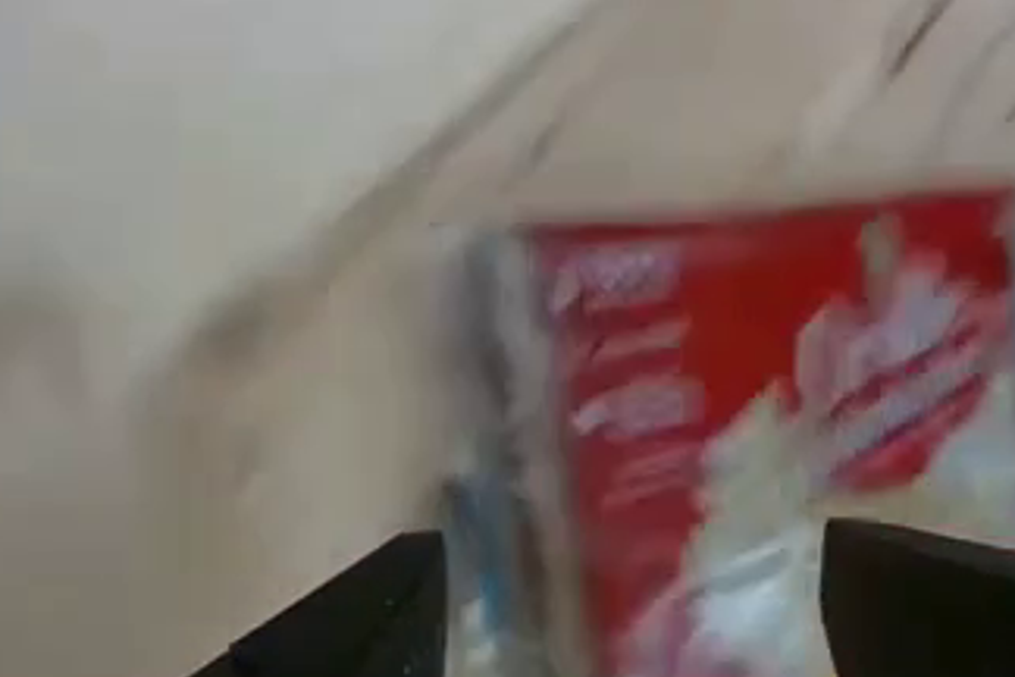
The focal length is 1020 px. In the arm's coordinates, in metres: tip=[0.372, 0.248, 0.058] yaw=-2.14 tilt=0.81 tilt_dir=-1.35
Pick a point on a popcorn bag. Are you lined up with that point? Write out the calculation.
Popcorn bag: at (769, 371)
Where the gripper would land, going straight down: (395, 580)
Error right in the picture ≈ 0.064 m
Error up in the picture ≈ 0.037 m
Picture right, in the arm's axes = (cos(yaw), sin(yaw)) = (cos(-2.14), sin(-2.14)) = (-0.539, -0.842)
Picture up, in the arm's axes = (-sin(yaw), cos(yaw)) = (0.842, -0.539)
Move = error right × picture right + error up × picture up = 0.064 × (-0.539, -0.842) + 0.037 × (0.842, -0.539) = (-0.003, -0.074) m
Goal = tip + move = (0.372, 0.248) + (-0.003, -0.074) = (0.369, 0.174) m
Distance to move = √((-0.003)² + (-0.074)²) = 0.074 m
Lined up (within 0.02 m)? 0.074 ≥ 0.02, so no
